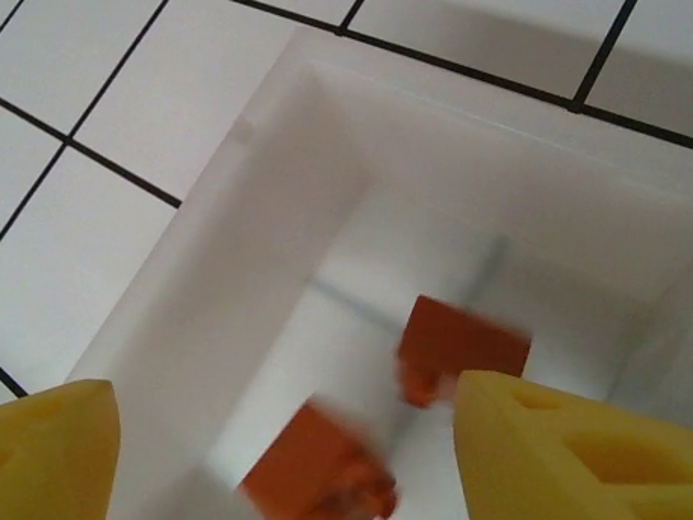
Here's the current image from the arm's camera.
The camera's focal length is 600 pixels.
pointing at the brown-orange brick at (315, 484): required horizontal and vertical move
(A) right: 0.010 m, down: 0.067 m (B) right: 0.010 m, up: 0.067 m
A
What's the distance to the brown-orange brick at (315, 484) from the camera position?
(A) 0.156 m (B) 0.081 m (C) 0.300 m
A
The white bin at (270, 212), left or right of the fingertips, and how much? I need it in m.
left: 0.002 m
